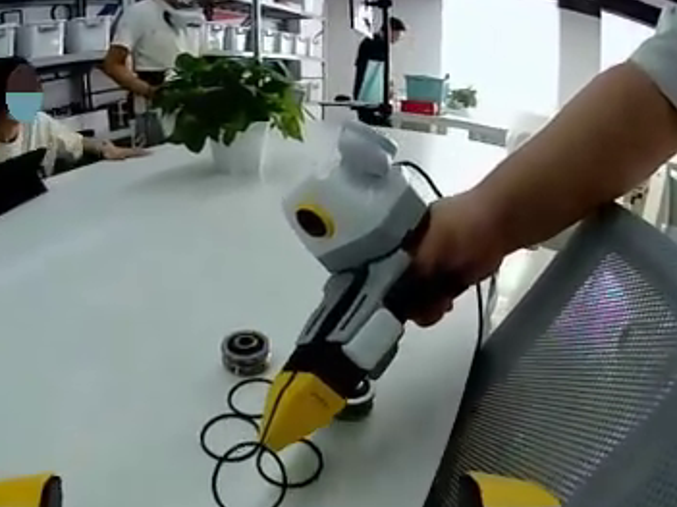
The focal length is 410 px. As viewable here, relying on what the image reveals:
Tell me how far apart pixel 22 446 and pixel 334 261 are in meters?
0.276

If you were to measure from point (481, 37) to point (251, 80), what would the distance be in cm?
509.9

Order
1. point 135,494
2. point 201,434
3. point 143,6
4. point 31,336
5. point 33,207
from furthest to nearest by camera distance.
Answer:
point 143,6 > point 33,207 > point 31,336 > point 201,434 > point 135,494

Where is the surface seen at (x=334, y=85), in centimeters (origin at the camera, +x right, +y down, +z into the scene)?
(0.6, -234.4, 538.1)

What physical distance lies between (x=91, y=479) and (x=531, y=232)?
35.7cm

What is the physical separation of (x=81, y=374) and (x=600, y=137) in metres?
0.471

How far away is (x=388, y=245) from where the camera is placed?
242mm

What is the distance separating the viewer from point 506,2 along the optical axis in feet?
14.619

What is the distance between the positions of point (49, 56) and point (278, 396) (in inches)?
95.45

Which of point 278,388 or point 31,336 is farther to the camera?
point 31,336

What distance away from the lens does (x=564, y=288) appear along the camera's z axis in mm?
316

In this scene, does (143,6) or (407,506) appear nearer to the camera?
(407,506)

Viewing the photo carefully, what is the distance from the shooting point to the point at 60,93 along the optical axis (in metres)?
2.296

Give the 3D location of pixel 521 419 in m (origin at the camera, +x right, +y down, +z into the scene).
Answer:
(0.146, 0.122, 0.275)

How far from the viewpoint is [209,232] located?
23.78 inches

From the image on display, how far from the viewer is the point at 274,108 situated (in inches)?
34.69

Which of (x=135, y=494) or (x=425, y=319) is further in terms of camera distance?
(x=425, y=319)

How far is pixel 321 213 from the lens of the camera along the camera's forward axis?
0.246m

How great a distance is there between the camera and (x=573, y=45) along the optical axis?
4298 millimetres

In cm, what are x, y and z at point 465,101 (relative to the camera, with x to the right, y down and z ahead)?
(133.8, -156.9, 386.8)

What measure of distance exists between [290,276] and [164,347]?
18.4 cm

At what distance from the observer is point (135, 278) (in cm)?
45.8

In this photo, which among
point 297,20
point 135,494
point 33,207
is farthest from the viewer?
point 297,20
